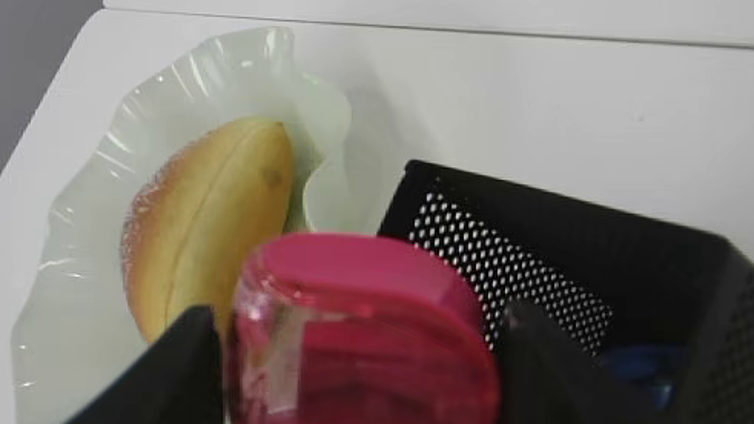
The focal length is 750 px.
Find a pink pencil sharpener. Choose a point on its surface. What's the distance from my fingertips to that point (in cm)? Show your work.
Where the fingertips would meet: pixel (352, 324), depth: about 12.1 cm
Pink pencil sharpener: pixel (366, 363), depth: about 10.6 cm
Ahead = object depth - fingertip depth = 10.6 - 12.1 = -1.5 cm
Right of the fingertips: about 0.2 cm
Down from the fingertips: about 0.2 cm
Straight-line distance = sqrt(ahead^2 + right^2 + down^2) = sqrt((-1.5)^2 + 0.2^2 + 0.2^2) = 1.5 cm
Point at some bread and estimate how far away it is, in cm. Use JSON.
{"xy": [206, 217], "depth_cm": 32.6}
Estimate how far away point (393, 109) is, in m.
0.357
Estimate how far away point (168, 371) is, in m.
0.094
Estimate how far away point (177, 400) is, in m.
0.093
